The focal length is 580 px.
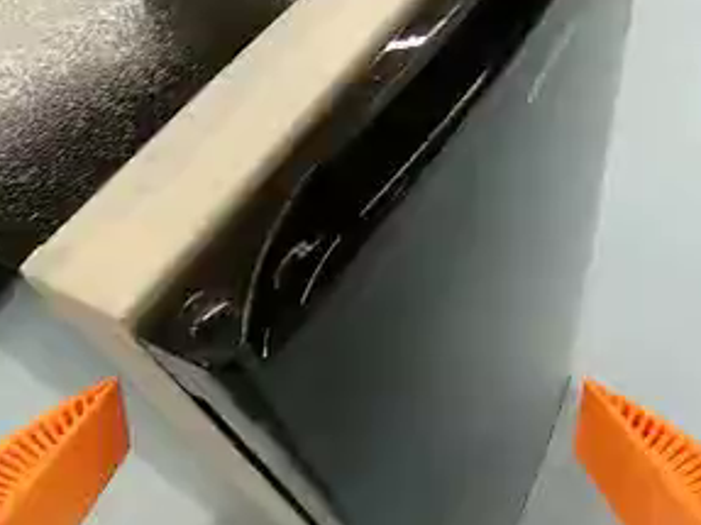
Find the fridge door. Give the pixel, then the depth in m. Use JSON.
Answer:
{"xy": [470, 225], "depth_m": 0.263}

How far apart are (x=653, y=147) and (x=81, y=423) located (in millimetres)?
1320

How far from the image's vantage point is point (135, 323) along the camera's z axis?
0.536 feet

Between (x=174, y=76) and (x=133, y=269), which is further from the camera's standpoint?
(x=174, y=76)

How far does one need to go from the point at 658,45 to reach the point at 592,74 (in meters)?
1.287

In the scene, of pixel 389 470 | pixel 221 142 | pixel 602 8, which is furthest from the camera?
pixel 602 8

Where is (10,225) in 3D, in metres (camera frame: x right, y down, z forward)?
(-0.116, -0.012, 0.199)

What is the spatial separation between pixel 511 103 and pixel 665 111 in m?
1.240

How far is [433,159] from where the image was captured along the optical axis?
20.9 cm

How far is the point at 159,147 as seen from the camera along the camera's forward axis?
0.668 feet

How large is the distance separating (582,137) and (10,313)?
0.387 metres

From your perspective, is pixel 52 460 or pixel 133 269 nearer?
pixel 52 460

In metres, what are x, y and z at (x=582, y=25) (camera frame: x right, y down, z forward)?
(0.132, -0.135, 0.329)

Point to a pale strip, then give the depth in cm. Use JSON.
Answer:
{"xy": [308, 57], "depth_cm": 22.1}

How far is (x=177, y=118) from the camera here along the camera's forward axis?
8.37 inches

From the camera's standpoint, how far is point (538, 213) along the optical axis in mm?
373

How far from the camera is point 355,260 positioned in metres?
0.184

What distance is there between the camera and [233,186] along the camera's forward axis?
7.20 inches

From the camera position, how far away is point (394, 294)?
217 mm
